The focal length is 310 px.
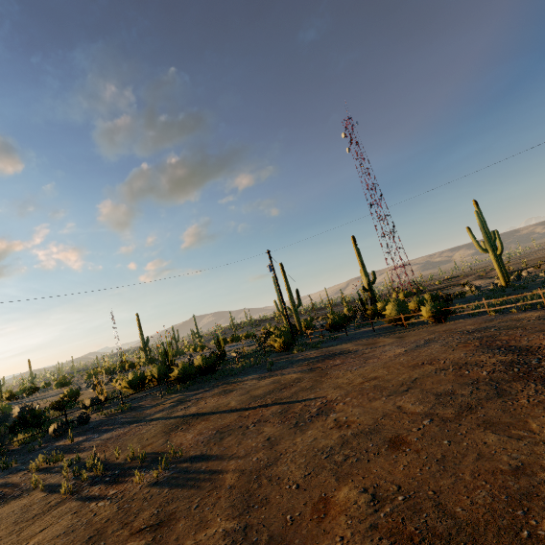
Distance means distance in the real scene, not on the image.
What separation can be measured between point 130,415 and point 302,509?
13053 mm

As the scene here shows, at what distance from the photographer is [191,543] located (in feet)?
13.9

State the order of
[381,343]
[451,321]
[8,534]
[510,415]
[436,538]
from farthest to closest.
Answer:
[451,321]
[381,343]
[8,534]
[510,415]
[436,538]

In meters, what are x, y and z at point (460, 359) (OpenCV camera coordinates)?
(5.62, 2.66, 9.39)

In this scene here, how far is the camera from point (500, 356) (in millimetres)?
8543

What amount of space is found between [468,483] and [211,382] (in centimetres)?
1659

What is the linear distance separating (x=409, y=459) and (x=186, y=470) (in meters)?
4.71

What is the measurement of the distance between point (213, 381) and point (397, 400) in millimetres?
13814

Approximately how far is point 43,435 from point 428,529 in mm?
18031

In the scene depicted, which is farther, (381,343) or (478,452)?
(381,343)

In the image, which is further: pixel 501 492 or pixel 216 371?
pixel 216 371

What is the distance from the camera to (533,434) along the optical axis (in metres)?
4.70

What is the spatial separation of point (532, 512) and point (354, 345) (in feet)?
51.4

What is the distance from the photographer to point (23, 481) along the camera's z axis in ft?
29.2

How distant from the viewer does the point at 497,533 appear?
3152 mm

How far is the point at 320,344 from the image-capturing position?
23.2 m

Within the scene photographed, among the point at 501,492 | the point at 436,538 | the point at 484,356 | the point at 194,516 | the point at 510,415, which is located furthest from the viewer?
the point at 484,356

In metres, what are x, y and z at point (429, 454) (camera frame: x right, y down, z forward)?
(2.46, 2.89, 4.88)

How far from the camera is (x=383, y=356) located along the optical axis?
1285cm

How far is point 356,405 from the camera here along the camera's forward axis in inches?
311

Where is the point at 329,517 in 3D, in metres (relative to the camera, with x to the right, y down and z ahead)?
(0.75, 3.28, 4.07)

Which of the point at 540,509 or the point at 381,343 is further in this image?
the point at 381,343

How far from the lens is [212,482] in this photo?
5943 mm
